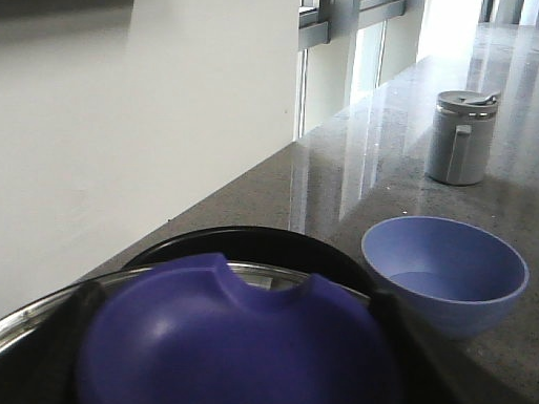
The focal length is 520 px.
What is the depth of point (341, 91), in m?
1.72
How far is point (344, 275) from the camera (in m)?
0.36
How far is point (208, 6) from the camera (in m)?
0.62
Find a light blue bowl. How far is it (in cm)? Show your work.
Position in the image: (453, 271)
Endpoints: (385, 221), (507, 313)
Size in the image = √((507 − 385)² + (313 − 221)²) = 153 px
Actual size ≈ 14.5 cm
Depth = focal length × actual size / size in the image = 520 × 14.5 / 153 = 49.3 cm
